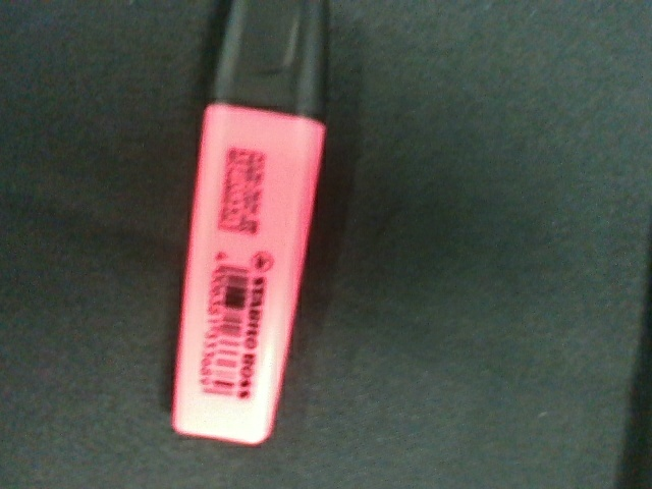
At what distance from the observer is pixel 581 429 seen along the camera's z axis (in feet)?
0.49

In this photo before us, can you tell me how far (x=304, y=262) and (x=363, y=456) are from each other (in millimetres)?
50

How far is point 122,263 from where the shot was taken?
15.2cm

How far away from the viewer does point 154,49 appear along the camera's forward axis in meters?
0.15

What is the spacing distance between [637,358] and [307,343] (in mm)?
79

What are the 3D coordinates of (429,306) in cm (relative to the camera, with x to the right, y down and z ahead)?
(2.5, 1.5, 15.1)

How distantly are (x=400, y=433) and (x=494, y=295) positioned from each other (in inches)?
1.59

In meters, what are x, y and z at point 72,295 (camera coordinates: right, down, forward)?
(-0.062, 0.012, 0.153)

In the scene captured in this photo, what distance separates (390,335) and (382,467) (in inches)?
1.26

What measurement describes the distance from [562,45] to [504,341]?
72 mm

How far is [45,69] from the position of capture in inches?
5.99

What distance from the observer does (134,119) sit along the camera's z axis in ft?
0.50

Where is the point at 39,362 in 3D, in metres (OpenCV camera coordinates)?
(-0.071, 0.029, 0.153)

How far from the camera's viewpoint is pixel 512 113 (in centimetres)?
15.0

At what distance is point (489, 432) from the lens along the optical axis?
0.494ft

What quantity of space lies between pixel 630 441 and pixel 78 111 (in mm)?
155

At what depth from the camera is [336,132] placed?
0.15m

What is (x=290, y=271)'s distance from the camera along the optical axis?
14.0 cm
